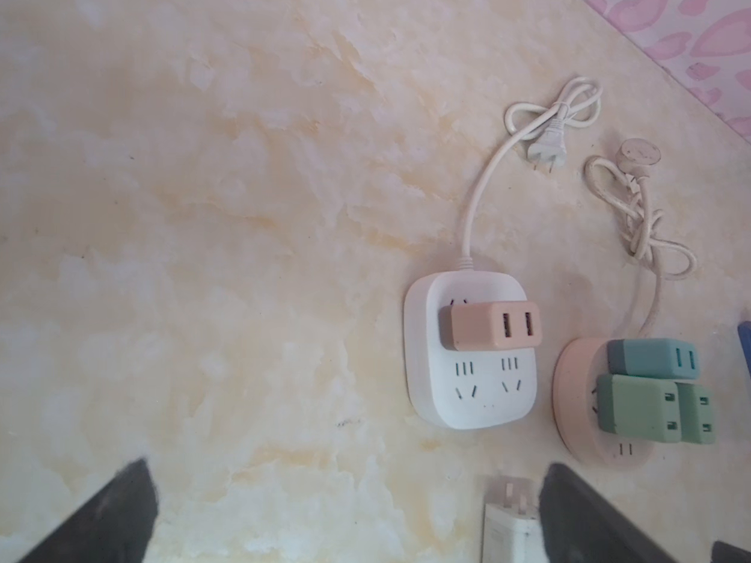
Which way would you flick the green adapter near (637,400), left or right from the camera's view, to shrink its gap to the plug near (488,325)?
A) left
B) right
=> A)
If a robot mixed up left and right and fetched what it thought was the right one of the plug and the green adapter in this image, which would it bring, the green adapter or the plug?
A) the plug
B) the green adapter
=> A)
